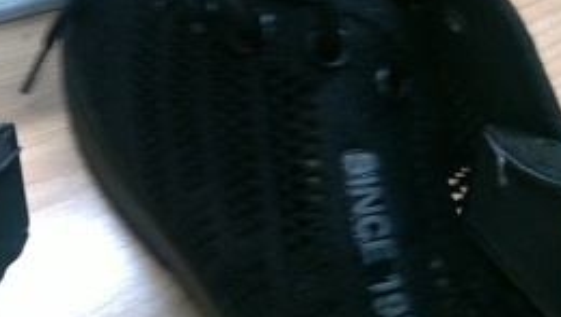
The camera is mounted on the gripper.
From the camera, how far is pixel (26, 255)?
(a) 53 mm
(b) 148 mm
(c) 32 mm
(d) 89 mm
b
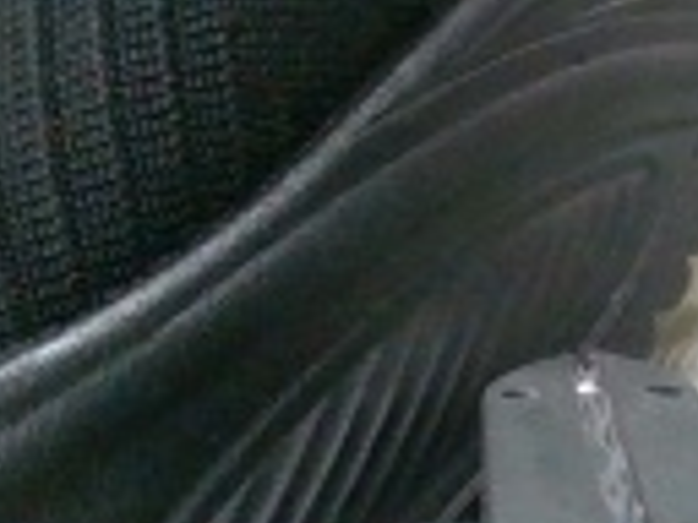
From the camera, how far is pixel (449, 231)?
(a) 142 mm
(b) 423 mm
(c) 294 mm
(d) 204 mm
a
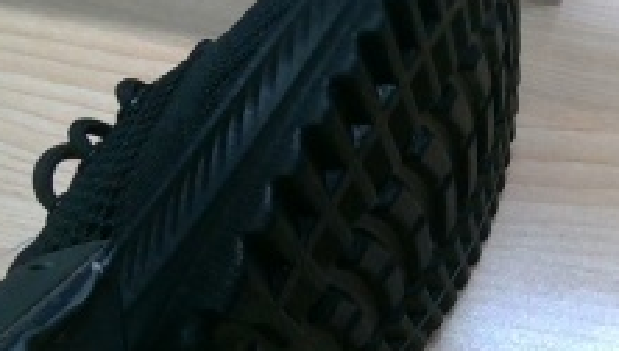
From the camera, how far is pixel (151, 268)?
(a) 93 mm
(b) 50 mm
a
